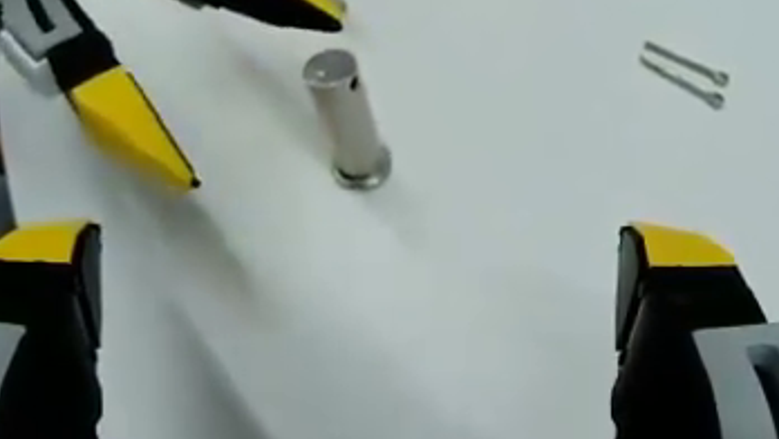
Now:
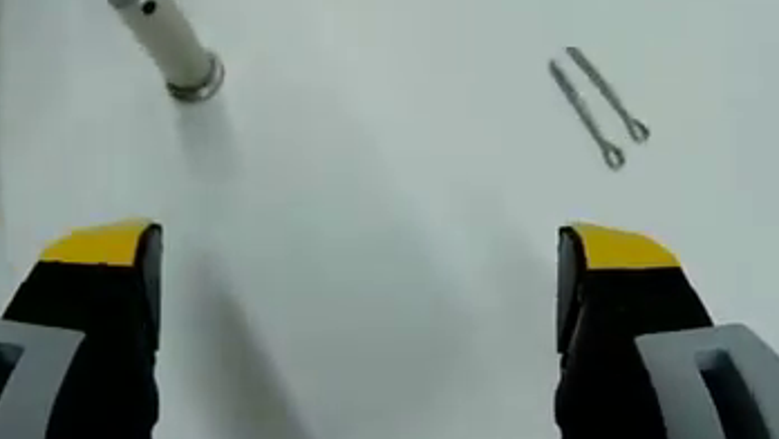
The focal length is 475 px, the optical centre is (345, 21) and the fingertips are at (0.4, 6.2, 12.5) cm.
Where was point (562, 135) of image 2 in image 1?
[670, 101]
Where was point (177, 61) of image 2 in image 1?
[363, 145]
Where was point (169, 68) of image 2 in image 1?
[350, 156]
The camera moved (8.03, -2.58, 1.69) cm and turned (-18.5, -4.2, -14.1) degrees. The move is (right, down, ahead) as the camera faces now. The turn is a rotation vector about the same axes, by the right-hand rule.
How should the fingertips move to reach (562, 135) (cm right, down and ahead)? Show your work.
Same point in image 1: (670, 101)
Lens distortion: too large to triangulate
Estimated depth ~ 16.9 cm
Right of the camera ~ 8.5 cm
Down from the camera ~ 4.5 cm
Offset = (right, down, depth) - fingertips = (8.5, 4.5, 16.9) - (0.4, 6.2, 12.5) = (8.1, -1.7, 4.4) cm
Between the fingers? no
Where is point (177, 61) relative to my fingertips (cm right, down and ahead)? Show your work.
Same point in image 1: (363, 145)
Lens distortion: small
Corrected for the turn = (363, 145) rotated by (18.5, 4.2, 14.1) degrees = (385, -5)
Parallax in x = 385 - 177 = 208 px
Pixels from centre = 385 - 345 = 40 px
Depth = (focal length * move right - pixels from centre * move ahead) / parallax = (475 * 8.03 - 40 * 1.69) / 208 = (3814.25 - 67.6) / 208 = 3746.65 / 208 = 18.0 cm
Right of the camera ~ -6.6 cm
Down from the camera ~ 1.6 cm
Offset = (right, down, depth) - fingertips = (-6.6, 1.6, 18.0) - (0.4, 6.2, 12.5) = (-7.0, -4.6, 5.5) cm
Between the fingers? no
